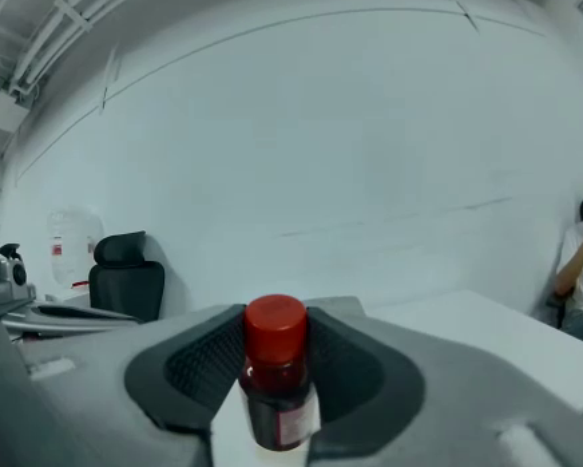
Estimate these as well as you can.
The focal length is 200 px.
- How far from the camera would you say point column 149, row 230 is? (Unit: millimeters) Tell me briefly.
- The range from the camera to point column 149, row 230 is 865 mm.
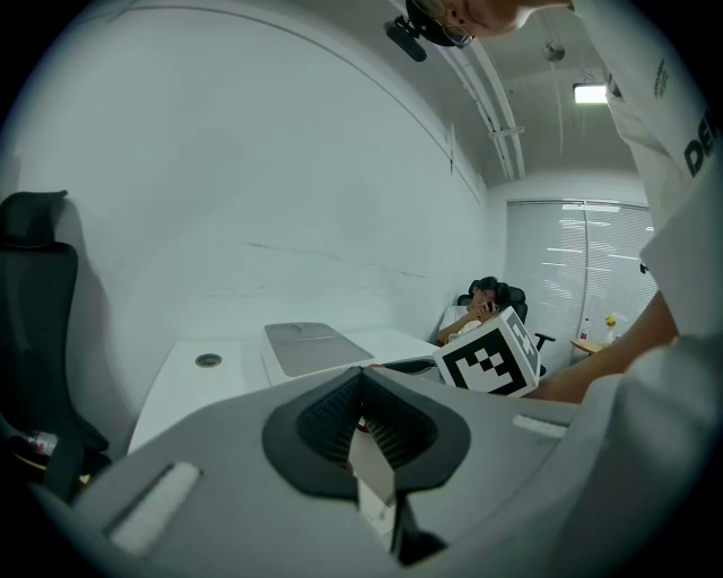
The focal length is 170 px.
- How far from the camera would you say point column 477, row 175 is? (Unit: millimeters) Tell me briefly.
- The range from the camera to point column 477, row 175 is 1755 mm.
